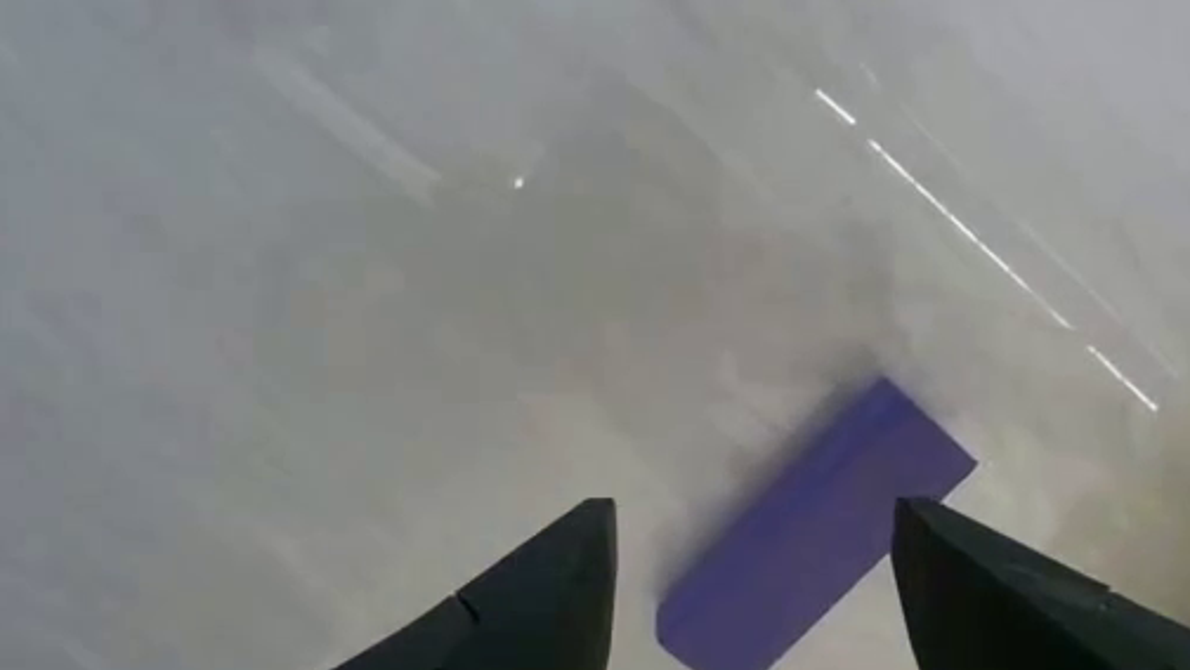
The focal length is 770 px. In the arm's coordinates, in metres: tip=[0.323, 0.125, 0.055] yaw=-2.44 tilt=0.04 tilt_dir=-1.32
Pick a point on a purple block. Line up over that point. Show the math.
Purple block: pixel (815, 534)
Where the gripper would land: (746, 398)
Offset right in the picture ≈ 0.013 m
Offset up in the picture ≈ -0.024 m
Picture right, in the arm's axes = (cos(yaw), sin(yaw)) = (cos(-2.44), sin(-2.44)) = (-0.764, -0.645)
Picture up, in the arm's axes = (-sin(yaw), cos(yaw)) = (0.645, -0.764)
Move = offset right × picture right + offset up × picture up = 0.013 × (-0.764, -0.645) + (-0.024) × (0.645, -0.764) = (-0.025, 0.010) m
Goal = tip + move = (0.323, 0.125) + (-0.025, 0.010) = (0.298, 0.135) m
Length of the move = √((-0.025)² + 0.010²) = 0.027 m
Lined up to begin with (within 0.02 m)? 0.027 ≥ 0.02, so no
